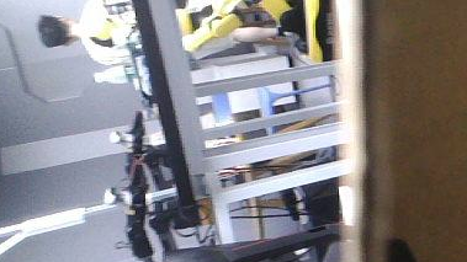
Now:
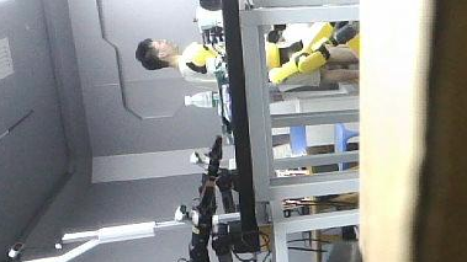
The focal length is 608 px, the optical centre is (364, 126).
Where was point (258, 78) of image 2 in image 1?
[174, 46]
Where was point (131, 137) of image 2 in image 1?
[38, 122]
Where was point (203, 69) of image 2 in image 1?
[110, 43]
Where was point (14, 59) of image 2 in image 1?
out of view
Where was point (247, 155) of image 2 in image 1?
[174, 128]
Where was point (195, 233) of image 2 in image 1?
[130, 214]
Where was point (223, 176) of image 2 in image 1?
[149, 153]
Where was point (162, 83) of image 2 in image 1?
[64, 61]
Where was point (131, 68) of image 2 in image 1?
[27, 48]
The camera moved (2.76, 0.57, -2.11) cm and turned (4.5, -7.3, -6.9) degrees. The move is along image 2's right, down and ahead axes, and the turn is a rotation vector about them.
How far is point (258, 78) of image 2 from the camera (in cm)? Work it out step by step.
In image 1: (174, 46)
Lens distortion: small
Without the rotation = (174, 46) rotated by (-4.5, 7.3, 6.9) degrees = (265, 79)
Disparity in x = 265 - 258 = 7 px, too small to triangulate
Estimated depth: about 190.8 cm
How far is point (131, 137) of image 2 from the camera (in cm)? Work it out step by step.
In image 1: (38, 122)
Lens distortion: small
Without the rotation = (38, 122) rotated by (-4.5, 7.3, 6.9) degrees = (132, 136)
Disparity in x = 132 - 131 = 1 px, too small to triangulate
Estimated depth: about 522.1 cm
